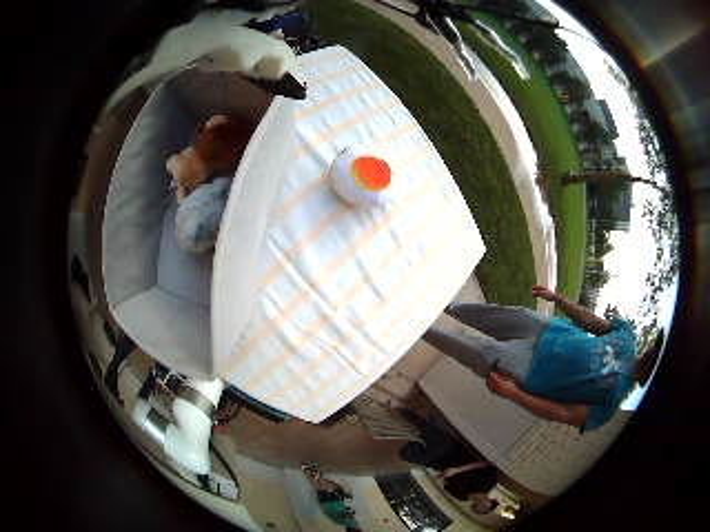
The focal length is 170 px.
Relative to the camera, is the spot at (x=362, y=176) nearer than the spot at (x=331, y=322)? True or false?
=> True.
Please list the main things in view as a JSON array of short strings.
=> ["striped cloth-covered surface", "white and orange-red object", "grey bin", "brown and orange plush-looking item", "pale blue-grey soft item", "white robotic arm parts", "person", "grass", "path"]
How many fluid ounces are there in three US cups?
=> There are 24 US fluid ounces in three US cups.
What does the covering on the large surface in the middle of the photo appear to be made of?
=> It appears to be made of fabric, as it is visibly wrinkled.
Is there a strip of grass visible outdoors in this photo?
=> Yes, green grass is visible outdoors.
